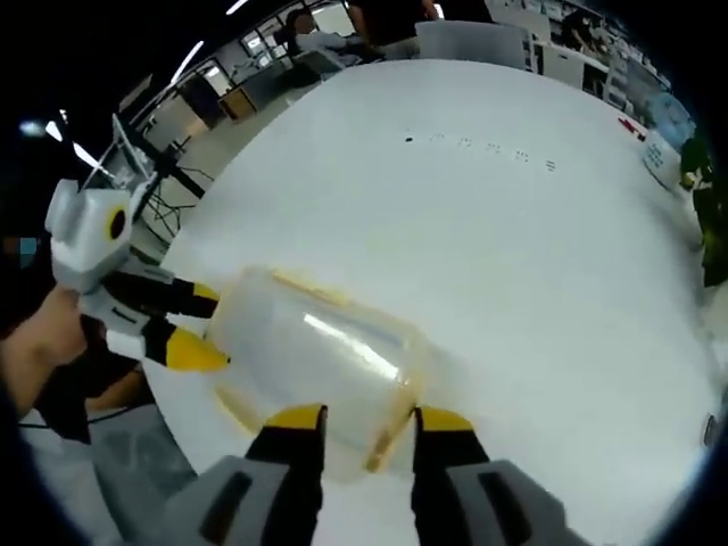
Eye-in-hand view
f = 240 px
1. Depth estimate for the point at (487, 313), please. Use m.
0.185 metres
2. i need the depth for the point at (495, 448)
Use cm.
14.0 centimetres
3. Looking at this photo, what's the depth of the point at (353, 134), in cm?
35.2 centimetres
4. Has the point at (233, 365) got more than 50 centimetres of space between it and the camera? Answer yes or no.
No
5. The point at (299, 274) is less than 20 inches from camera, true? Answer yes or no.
Yes
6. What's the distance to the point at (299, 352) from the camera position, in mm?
226 millimetres
